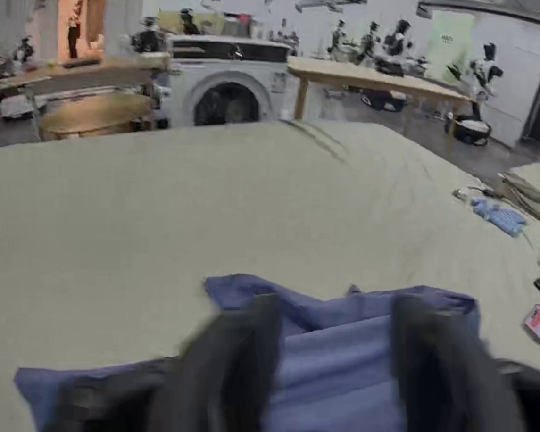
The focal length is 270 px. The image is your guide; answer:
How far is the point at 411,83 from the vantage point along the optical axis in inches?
64.88

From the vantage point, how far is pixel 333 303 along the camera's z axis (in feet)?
1.07

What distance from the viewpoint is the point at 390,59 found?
3477mm

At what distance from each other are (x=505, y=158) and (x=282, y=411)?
4324 mm

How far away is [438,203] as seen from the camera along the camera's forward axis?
1.891 ft

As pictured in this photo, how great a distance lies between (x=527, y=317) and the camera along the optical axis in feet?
0.96

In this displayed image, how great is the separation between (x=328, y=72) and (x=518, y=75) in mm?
4070

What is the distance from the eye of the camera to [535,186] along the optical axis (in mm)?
988

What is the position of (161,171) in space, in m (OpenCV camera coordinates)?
(-0.260, -0.096, 0.606)

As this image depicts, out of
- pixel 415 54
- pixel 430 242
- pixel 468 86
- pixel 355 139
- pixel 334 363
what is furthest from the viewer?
pixel 415 54

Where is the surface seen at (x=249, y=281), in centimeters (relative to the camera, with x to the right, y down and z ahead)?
(-2.9, 8.7, 35.5)

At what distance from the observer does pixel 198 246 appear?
0.43m

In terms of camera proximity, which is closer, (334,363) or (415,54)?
(334,363)

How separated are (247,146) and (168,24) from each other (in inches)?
264.43

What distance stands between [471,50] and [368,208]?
4.81m

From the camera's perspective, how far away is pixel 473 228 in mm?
500

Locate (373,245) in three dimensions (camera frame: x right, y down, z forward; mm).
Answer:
(180, 56, 447)

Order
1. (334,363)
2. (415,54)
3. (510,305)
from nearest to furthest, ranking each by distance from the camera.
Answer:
(334,363) < (510,305) < (415,54)

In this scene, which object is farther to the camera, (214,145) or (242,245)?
(214,145)

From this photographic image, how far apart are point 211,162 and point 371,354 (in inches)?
21.87

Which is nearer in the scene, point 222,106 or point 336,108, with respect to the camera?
point 222,106

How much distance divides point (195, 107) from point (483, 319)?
132.1 cm

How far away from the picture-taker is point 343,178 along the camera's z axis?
2.093ft
